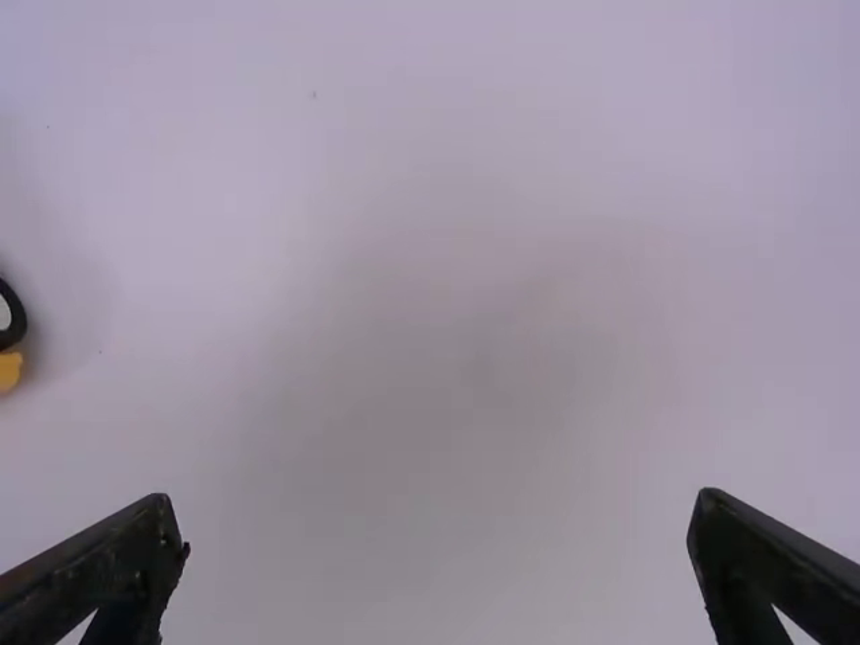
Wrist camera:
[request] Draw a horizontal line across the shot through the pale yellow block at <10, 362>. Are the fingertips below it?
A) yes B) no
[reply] A
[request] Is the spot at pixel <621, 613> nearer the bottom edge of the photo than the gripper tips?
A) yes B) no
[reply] A
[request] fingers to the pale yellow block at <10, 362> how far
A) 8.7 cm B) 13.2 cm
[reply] B
